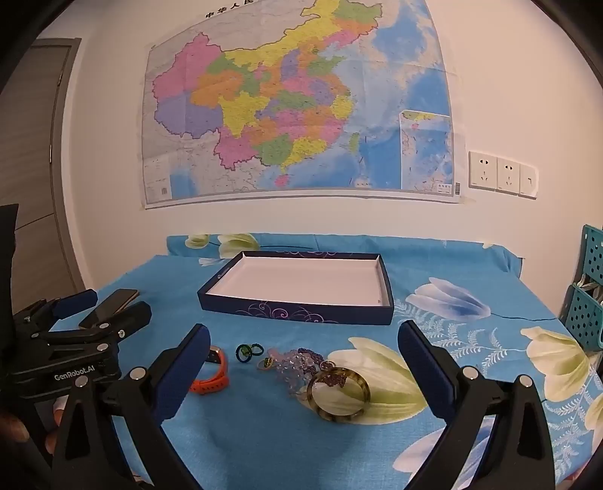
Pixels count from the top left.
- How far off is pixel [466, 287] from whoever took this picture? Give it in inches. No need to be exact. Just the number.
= 14
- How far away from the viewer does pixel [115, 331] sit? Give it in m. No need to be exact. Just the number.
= 0.10
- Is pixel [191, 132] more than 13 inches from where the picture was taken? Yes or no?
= Yes
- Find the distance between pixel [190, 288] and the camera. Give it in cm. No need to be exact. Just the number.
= 41
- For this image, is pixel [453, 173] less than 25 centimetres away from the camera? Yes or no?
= No
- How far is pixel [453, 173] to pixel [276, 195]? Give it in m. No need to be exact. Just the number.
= 0.43
